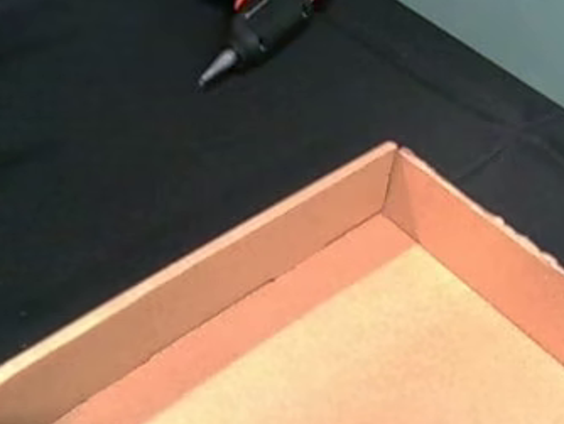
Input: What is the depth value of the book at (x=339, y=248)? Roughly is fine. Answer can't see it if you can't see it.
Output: can't see it
